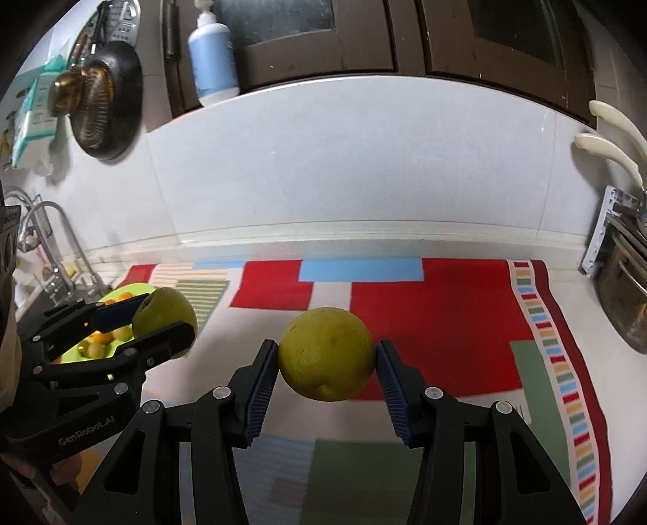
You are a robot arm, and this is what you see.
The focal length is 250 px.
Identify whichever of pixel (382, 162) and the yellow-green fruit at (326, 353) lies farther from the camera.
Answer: pixel (382, 162)
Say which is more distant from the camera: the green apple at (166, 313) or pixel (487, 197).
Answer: pixel (487, 197)
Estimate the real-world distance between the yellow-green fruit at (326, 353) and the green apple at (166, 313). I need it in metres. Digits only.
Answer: 0.106
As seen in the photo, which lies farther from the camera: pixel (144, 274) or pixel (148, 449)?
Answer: pixel (144, 274)
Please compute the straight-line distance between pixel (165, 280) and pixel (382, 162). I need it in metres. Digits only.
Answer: 0.379
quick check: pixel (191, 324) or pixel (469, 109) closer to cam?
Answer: pixel (191, 324)
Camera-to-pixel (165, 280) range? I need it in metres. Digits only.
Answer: 0.361
